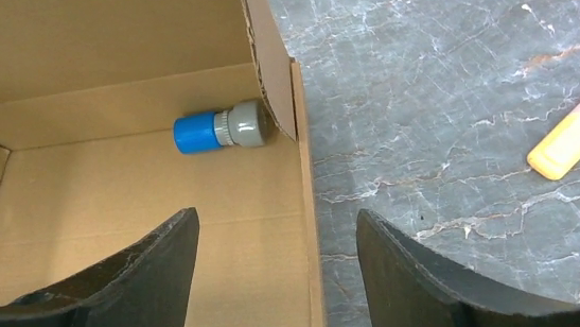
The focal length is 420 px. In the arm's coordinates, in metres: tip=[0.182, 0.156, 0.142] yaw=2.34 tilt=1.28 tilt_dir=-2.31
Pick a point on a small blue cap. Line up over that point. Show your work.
Small blue cap: at (193, 131)
Where the gripper would land: (317, 275)
Error right in the image: about -0.081 m
Error up in the image: about 0.098 m
Image right, in the arm's axes = (cos(yaw), sin(yaw)) = (cos(2.34), sin(2.34)) = (-0.696, 0.718)
Image up, in the arm's axes = (-sin(yaw), cos(yaw)) = (-0.718, -0.696)
Move = error right * image right + error up * image up = -0.081 * (-0.696, 0.718) + 0.098 * (-0.718, -0.696) = (-0.014, -0.126) m
Target = tip + move = (0.182, 0.156) + (-0.014, -0.126) = (0.168, 0.030) m
Distance to move = sqrt((-0.014)^2 + (-0.126)^2) = 0.127 m
Lined up before moving (within 0.02 m)? 0.127 >= 0.02, so no
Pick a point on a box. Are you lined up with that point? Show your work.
Box: at (101, 23)
Where the gripper would land: (317, 275)
Error right in the image: about -0.092 m
Error up in the image: about 0.109 m
Image right, in the arm's axes = (cos(yaw), sin(yaw)) = (cos(2.34), sin(2.34)) = (-0.696, 0.718)
Image up, in the arm's axes = (-sin(yaw), cos(yaw)) = (-0.718, -0.696)
Move = error right * image right + error up * image up = -0.092 * (-0.696, 0.718) + 0.109 * (-0.718, -0.696) = (-0.014, -0.142) m
Target = tip + move = (0.182, 0.156) + (-0.014, -0.142) = (0.168, 0.014) m
Distance to move = sqrt((-0.014)^2 + (-0.142)^2) = 0.143 m
Lined up (within 0.02 m)? 0.143 >= 0.02, so no
